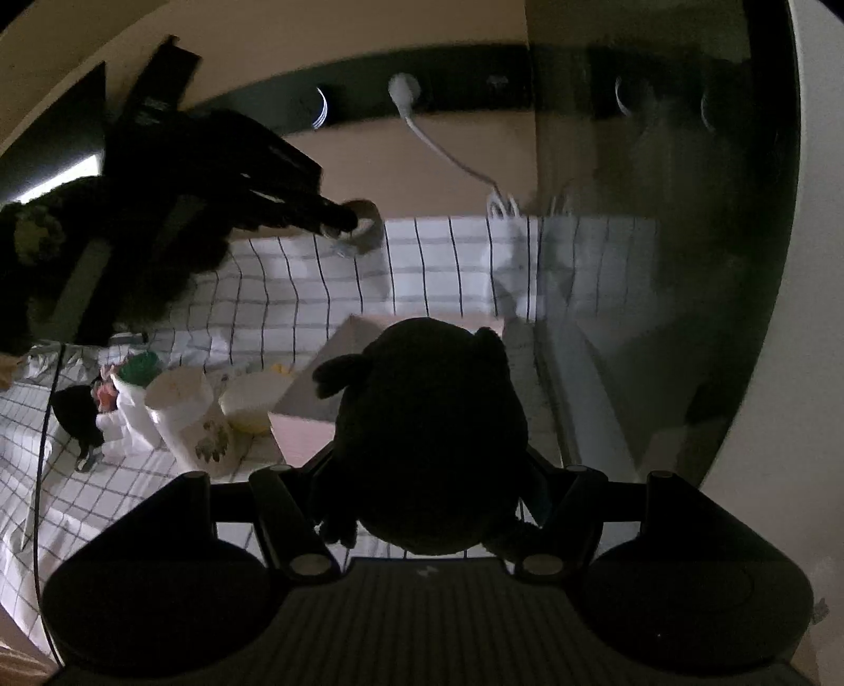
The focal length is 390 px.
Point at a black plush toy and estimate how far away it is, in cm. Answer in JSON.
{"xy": [430, 438], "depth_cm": 9.5}
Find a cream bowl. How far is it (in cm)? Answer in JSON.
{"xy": [253, 401], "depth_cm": 41.0}
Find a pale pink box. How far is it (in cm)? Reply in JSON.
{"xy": [312, 428], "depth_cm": 31.5}
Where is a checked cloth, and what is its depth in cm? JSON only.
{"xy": [296, 296], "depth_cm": 52.0}
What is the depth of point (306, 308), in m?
0.52
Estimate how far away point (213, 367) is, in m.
0.50
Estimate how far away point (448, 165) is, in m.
0.42
